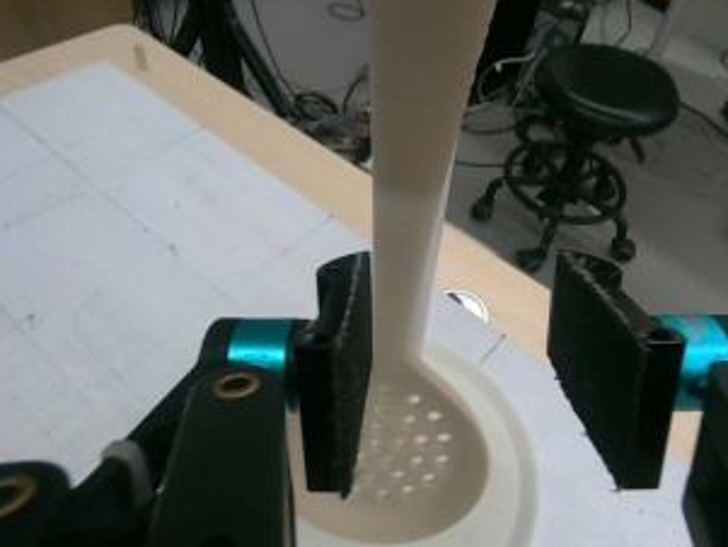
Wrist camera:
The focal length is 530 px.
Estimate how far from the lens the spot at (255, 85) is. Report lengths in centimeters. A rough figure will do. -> 158
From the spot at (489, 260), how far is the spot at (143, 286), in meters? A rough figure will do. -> 0.31
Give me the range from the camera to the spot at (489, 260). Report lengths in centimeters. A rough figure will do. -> 49
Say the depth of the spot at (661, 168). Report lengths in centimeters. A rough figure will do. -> 152
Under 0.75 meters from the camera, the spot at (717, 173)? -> nope
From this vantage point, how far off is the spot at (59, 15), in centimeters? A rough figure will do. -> 172
